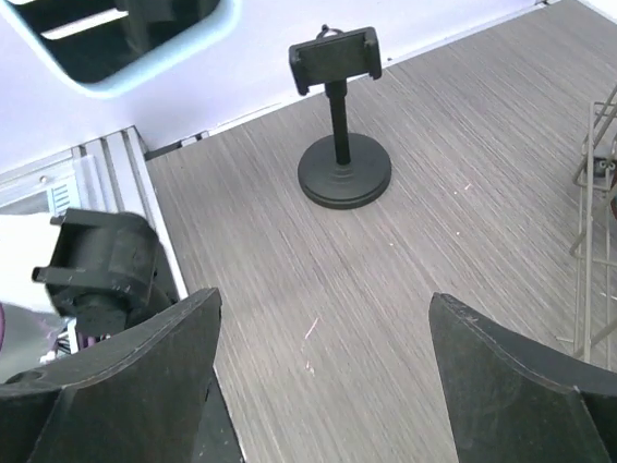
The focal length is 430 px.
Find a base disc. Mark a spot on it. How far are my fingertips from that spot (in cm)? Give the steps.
Where the fingertips would meet: pixel (322, 304), depth ≈ 14.9 cm
Base disc: pixel (342, 187), depth ≈ 48.8 cm
Ahead = object depth - fingertip depth = 48.8 - 14.9 = 33.9 cm
Right of the fingertips ≈ 1.6 cm
Down from the fingertips ≈ -9.3 cm
Total distance = √(ahead² + right² + down²) = √(33.9² + 1.6² + (-9.3)²) = 35.2 cm
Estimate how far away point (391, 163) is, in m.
0.521
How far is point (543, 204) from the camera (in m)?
0.470
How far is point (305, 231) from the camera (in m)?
0.480
